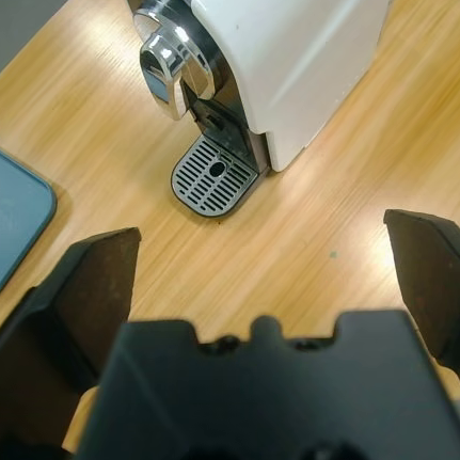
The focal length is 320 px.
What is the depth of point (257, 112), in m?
0.237
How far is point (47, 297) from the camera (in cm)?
7.5
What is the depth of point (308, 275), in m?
0.344
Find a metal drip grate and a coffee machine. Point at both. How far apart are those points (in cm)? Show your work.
Metal drip grate: pixel (210, 180), depth ≈ 35.0 cm
Coffee machine: pixel (260, 53), depth ≈ 19.5 cm
Offset across the image ≈ 7.2 cm
Depth offset = 35.0 - 19.5 = 15.5 cm
Straight-line distance = sqrt(offset across the image^2 + depth offset^2) = sqrt(7.2^2 + 15.5^2) = 17.1 cm
